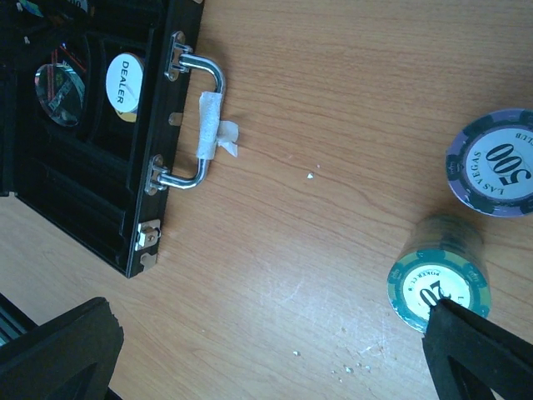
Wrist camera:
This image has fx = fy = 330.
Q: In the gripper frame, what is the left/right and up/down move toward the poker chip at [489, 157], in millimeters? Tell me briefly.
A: Go 82 mm right and 33 mm up.
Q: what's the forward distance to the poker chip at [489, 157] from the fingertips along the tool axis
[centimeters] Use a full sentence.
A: The poker chip at [489, 157] lies ahead of the gripper tips, along the gripper axis, by 4.7 cm.
